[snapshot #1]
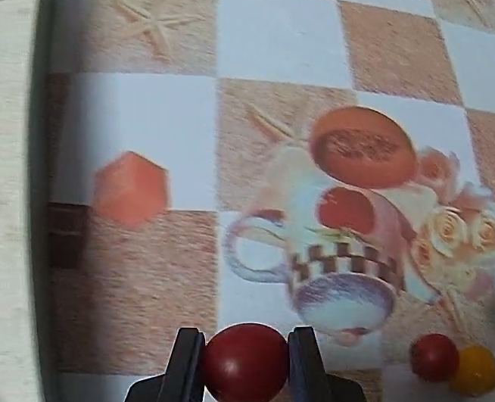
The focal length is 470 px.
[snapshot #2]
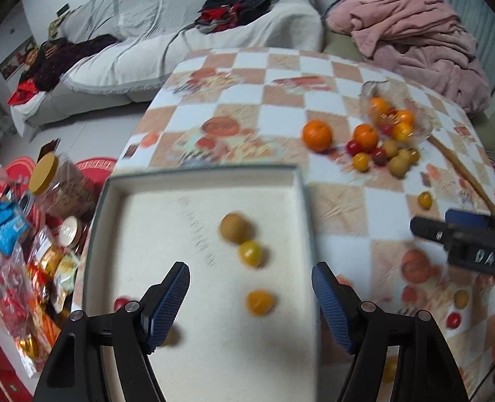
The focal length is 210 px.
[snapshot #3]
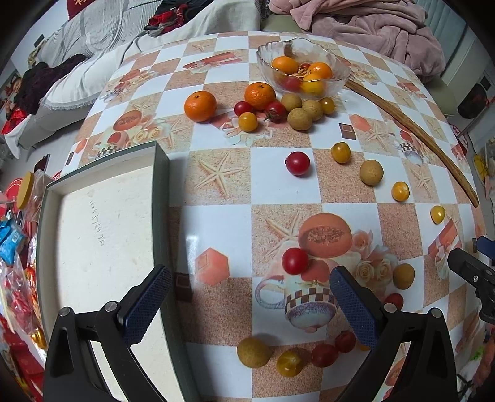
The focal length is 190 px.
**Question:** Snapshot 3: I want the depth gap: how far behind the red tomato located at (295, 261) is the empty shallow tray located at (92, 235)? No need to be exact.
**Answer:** 23 mm

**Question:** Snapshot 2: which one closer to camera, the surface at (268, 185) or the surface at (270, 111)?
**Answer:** the surface at (268, 185)

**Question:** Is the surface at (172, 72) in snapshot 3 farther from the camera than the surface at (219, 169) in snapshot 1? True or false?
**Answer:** true

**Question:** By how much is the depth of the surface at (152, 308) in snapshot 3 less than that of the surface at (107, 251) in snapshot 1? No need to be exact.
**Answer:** 92 mm

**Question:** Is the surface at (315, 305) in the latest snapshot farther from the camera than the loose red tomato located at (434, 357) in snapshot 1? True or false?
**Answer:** false

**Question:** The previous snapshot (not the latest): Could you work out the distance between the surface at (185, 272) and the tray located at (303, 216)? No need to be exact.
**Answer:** 110 mm

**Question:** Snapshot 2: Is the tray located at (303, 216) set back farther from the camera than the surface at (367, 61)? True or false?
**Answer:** false

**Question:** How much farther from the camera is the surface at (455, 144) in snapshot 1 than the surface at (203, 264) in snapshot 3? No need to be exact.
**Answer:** 63 mm

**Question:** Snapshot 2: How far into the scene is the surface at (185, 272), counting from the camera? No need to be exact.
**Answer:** 103 mm

